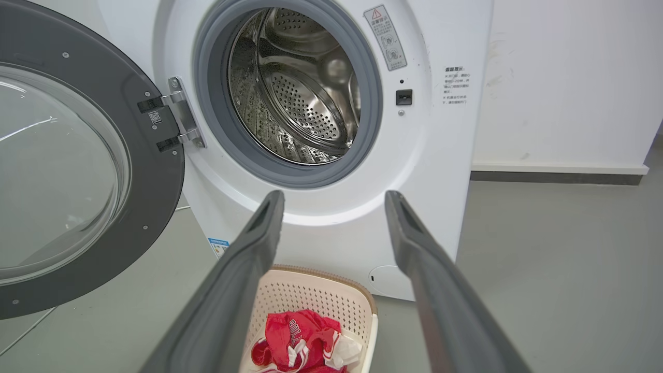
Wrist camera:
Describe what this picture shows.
An open, empty front-loading washing machine stands on a grey floor with a basket of red and white laundry in front of it, and two gripper fingers reach in from the bottom.

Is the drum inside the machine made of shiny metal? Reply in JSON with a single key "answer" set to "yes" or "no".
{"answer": "yes"}

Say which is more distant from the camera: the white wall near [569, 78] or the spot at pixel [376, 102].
the white wall near [569, 78]

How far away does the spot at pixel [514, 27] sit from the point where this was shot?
724 mm

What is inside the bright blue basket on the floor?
The basket is cream, not blue; it holds clothes.

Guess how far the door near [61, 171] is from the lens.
374 mm

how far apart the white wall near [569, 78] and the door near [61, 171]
1240 mm

